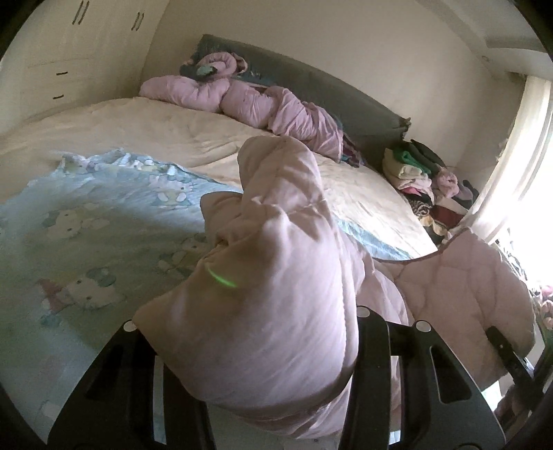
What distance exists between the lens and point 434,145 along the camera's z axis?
1.815 meters

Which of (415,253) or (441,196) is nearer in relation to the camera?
(415,253)

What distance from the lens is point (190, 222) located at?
0.338m

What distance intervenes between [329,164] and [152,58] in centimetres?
230.2

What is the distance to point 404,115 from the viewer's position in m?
1.721

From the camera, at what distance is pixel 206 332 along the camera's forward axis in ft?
0.176

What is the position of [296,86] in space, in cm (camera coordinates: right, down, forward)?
(16.9, -113.4, 155.1)

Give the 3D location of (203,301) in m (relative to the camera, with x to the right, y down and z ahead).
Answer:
(-0.022, 0.025, 0.060)

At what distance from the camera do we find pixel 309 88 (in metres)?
1.561

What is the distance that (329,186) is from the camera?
800 millimetres

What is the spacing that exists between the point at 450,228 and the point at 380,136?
106.1 centimetres

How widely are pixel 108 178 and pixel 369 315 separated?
461 mm

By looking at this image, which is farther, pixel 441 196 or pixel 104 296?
pixel 441 196

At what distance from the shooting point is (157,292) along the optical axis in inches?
8.58

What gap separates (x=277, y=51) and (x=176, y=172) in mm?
1856

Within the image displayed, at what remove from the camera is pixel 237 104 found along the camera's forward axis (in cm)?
110.3

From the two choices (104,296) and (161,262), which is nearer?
(104,296)
